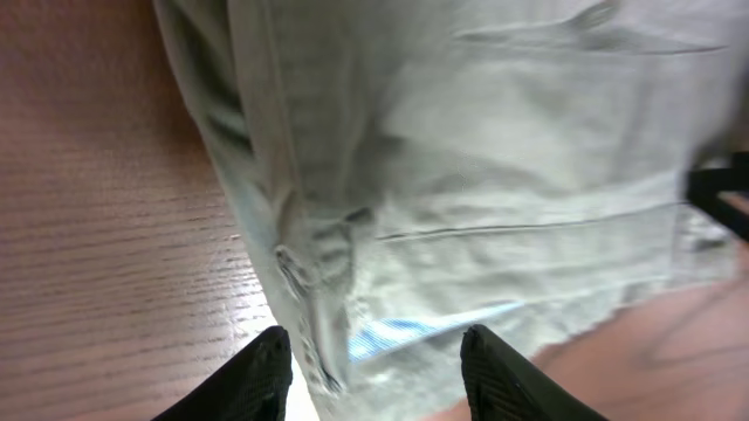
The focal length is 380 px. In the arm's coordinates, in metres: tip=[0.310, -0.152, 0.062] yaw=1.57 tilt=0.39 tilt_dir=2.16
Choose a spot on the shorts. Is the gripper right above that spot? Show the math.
Shorts: pixel (492, 176)
Going straight down, the gripper lands at: (320, 252)
Error right in the picture: about 0.073 m
Error up in the picture: about 0.032 m
Picture right, in the arm's axes = (cos(yaw), sin(yaw)) = (cos(1.57), sin(1.57)) = (0.001, 1.000)
Picture up, in the arm's axes = (-sin(yaw), cos(yaw)) = (-1.000, 0.001)
Move = error right * picture right + error up * picture up = 0.073 * (0.001, 1.000) + 0.032 * (-1.000, 0.001) = (-0.032, 0.073) m
Goal = tip + move = (0.310, -0.152) + (-0.032, 0.073) = (0.278, -0.079) m
Distance to move = sqrt((-0.032)^2 + 0.073^2) = 0.080 m
Lined up (within 0.02 m)? 0.080 >= 0.02, so no
